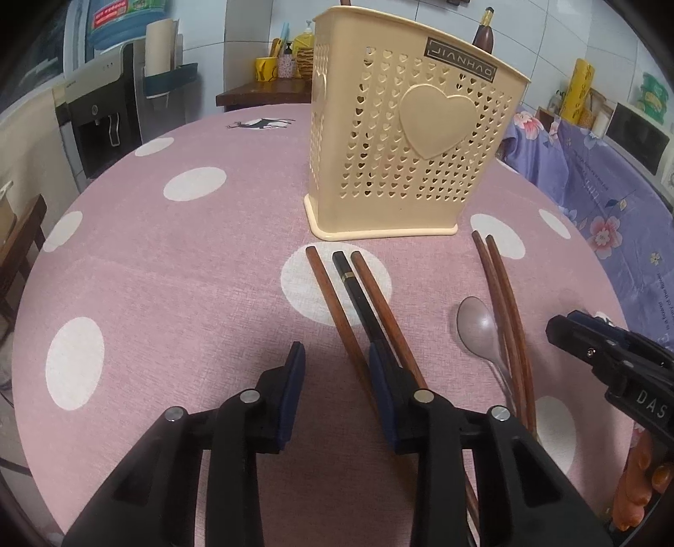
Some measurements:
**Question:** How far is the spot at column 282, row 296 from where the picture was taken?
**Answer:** roughly 15.2 cm

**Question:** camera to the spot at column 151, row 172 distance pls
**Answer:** roughly 23.8 cm

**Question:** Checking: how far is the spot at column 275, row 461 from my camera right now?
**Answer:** roughly 9.5 cm

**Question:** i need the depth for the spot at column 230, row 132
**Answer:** roughly 32.2 cm

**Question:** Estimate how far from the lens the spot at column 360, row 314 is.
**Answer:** roughly 14.8 cm

